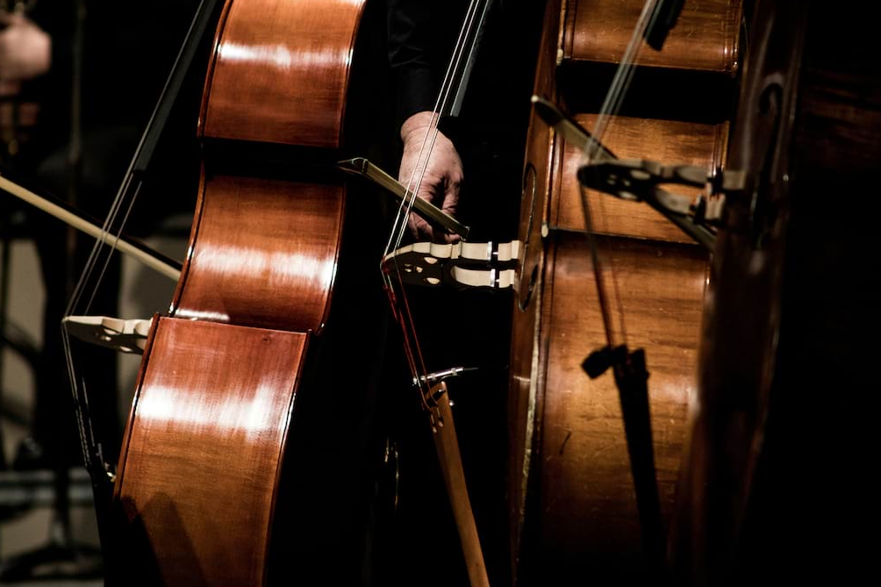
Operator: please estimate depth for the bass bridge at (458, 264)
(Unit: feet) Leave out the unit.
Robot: 6.0
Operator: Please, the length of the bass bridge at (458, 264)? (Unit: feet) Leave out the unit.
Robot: 0.5
